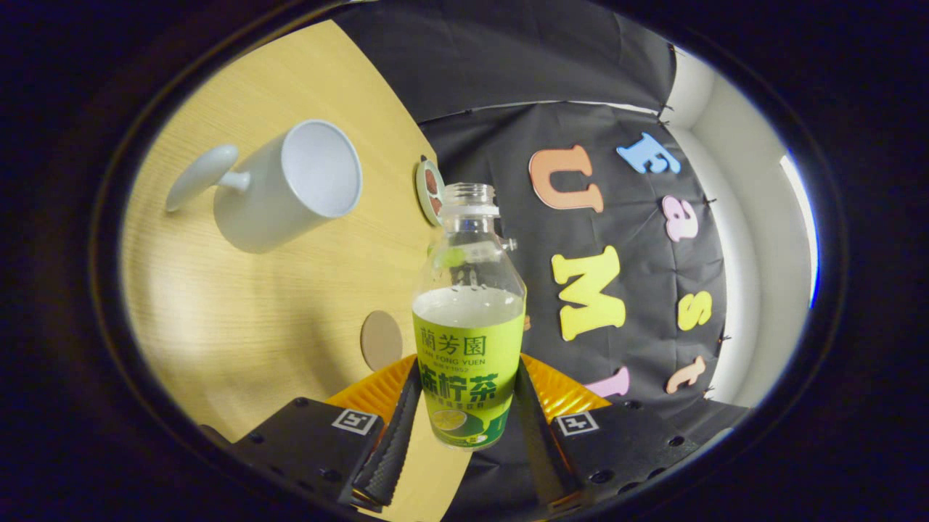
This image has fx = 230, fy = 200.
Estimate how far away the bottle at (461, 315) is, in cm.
11.8
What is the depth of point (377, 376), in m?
0.113
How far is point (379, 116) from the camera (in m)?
0.430
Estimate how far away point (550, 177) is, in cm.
77.4
